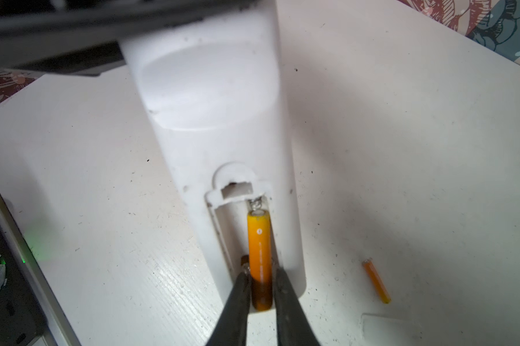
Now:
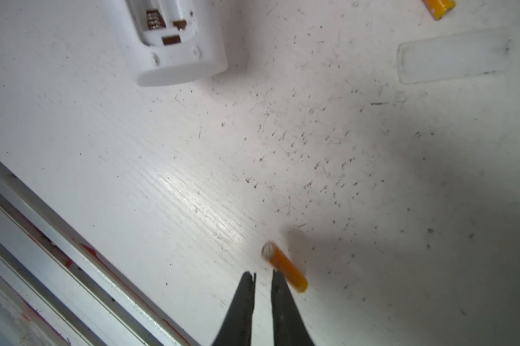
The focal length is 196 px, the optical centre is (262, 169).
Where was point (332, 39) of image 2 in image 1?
[322, 299]
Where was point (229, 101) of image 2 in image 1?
[255, 330]
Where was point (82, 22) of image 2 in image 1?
[170, 250]
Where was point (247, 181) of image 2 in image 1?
out of view
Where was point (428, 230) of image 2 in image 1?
out of view
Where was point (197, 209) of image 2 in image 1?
out of view
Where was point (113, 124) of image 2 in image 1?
[173, 330]
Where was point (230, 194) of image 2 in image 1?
out of view
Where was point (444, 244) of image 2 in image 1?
out of view
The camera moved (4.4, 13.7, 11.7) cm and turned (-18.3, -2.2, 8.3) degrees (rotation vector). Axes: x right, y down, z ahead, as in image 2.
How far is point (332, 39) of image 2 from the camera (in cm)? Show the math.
Same point in image 1: (322, 299)
Lens distortion: small, but non-square pixels can throw off triangulation
Estimated depth ≈ 13.6 cm
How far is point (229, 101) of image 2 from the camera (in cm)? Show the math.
Same point in image 1: (255, 330)
Lens distortion: small, but non-square pixels can throw off triangulation
Estimated depth ≈ 14.2 cm
